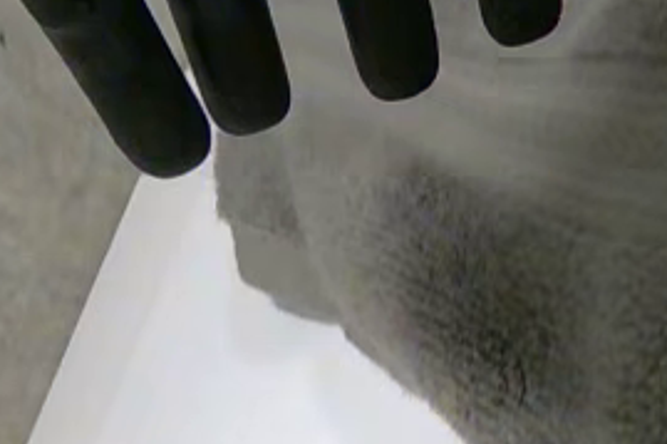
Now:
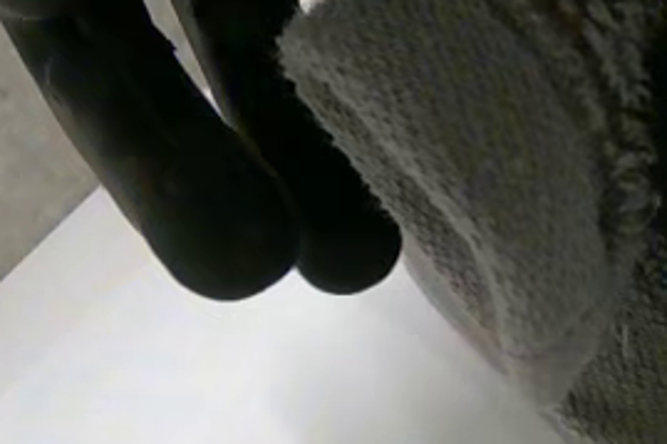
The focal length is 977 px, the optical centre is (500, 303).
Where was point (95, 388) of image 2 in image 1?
out of view
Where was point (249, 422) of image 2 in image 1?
out of view
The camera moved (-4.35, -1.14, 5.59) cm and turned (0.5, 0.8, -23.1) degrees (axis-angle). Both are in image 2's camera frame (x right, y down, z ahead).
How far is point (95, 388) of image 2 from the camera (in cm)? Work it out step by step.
Match in image 1: out of view, so can't triangulate
Depth ≈ 34.4 cm
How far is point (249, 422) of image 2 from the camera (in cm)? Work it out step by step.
Match in image 1: out of view, so can't triangulate
Depth ≈ 26.0 cm
